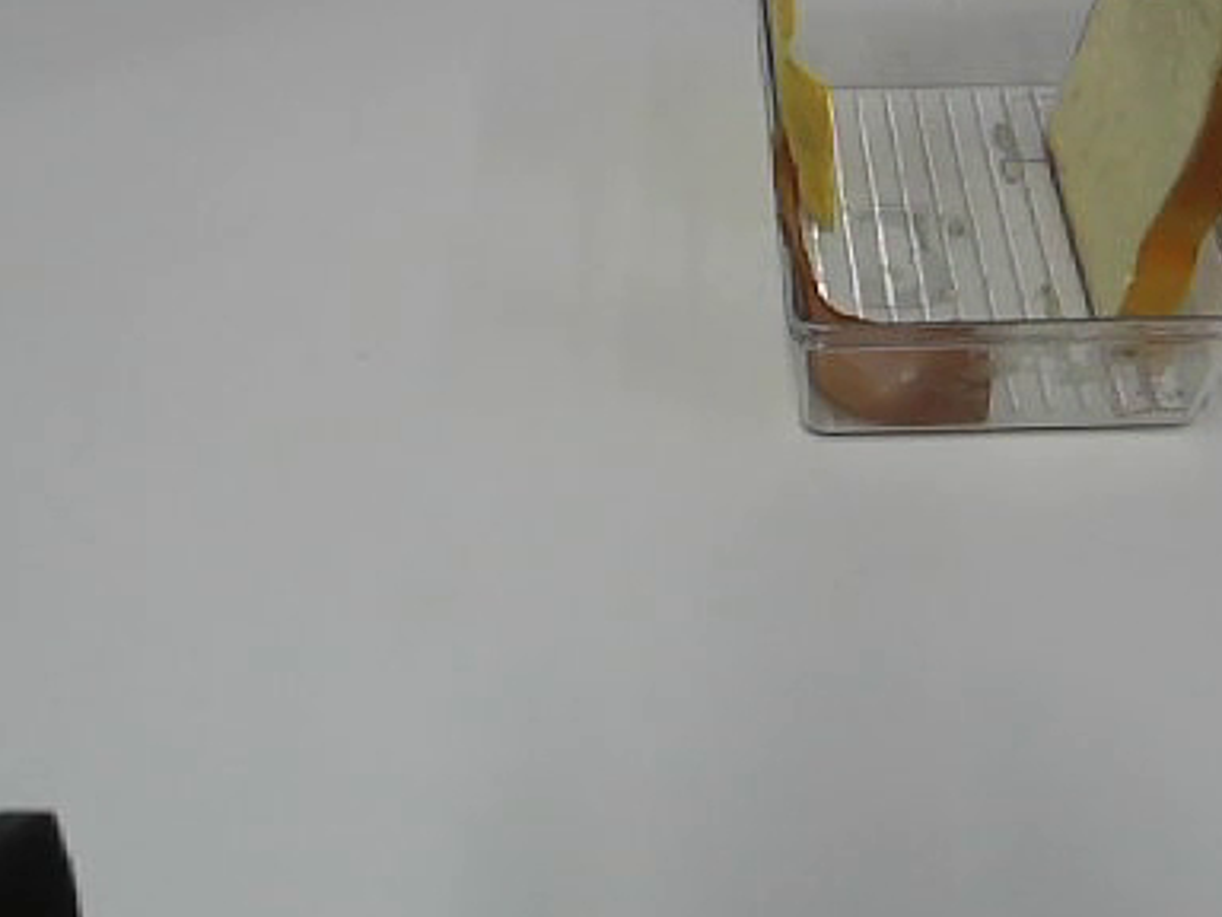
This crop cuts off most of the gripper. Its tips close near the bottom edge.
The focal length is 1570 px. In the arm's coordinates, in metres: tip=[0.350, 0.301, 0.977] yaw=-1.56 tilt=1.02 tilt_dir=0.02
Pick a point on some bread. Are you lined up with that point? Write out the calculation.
Bread: at (1185, 52)
Going straight down, the gripper lands: below the image
Gap right in the image: about 0.139 m
Gap up in the image: about 0.328 m
Image right, in the arm's axes = (cos(yaw), sin(yaw)) = (cos(-1.56), sin(-1.56)) = (0.011, -1.000)
Image up, in the arm's axes = (-sin(yaw), cos(yaw)) = (1.000, 0.011)
Move = gap right * image right + gap up * image up = 0.139 * (0.011, -1.000) + 0.328 * (1.000, 0.011) = (0.330, -0.135) m
Target = tip + move = (0.350, 0.301) + (0.330, -0.135) = (0.680, 0.166) m
Distance to move = sqrt(0.330^2 + (-0.135)^2) = 0.357 m
Lined up (within 0.02 m)? 0.357 >= 0.02, so no
